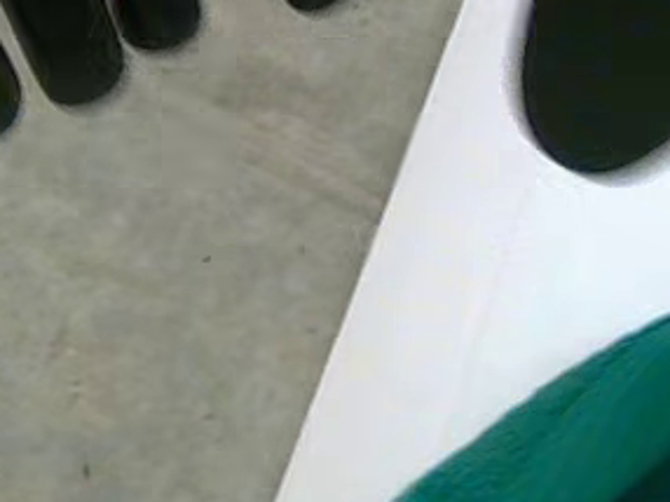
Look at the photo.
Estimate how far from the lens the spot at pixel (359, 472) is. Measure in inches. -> Depth: 16.7 inches.
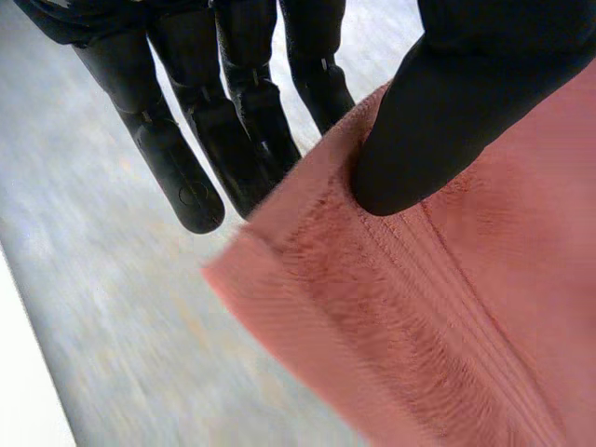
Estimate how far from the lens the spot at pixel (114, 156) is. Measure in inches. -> Depth: 29.2 inches.
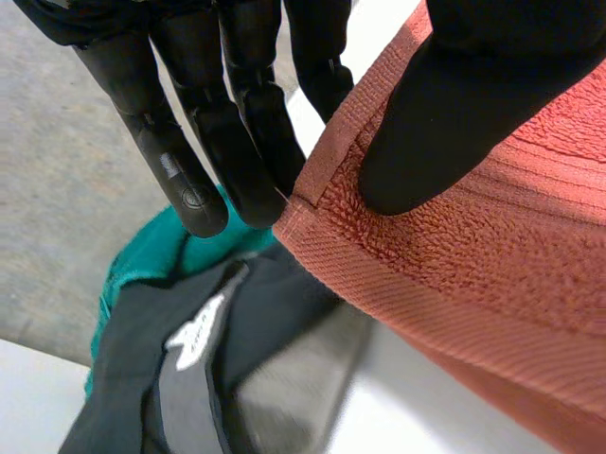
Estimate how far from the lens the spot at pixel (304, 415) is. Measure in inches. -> Depth: 8.3 inches.
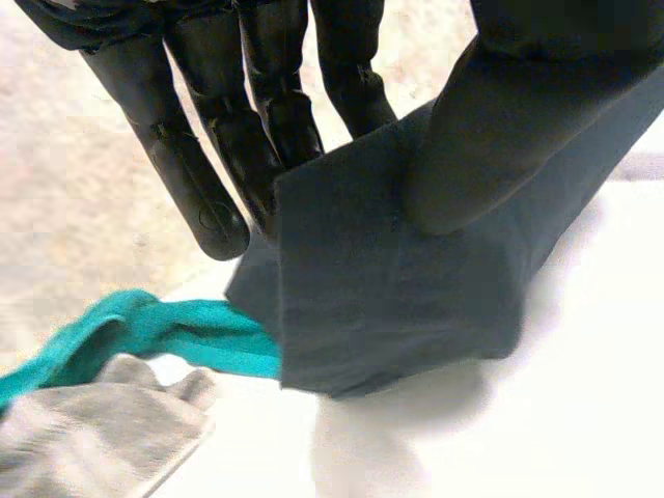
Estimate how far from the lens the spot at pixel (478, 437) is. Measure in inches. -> Depth: 9.3 inches.
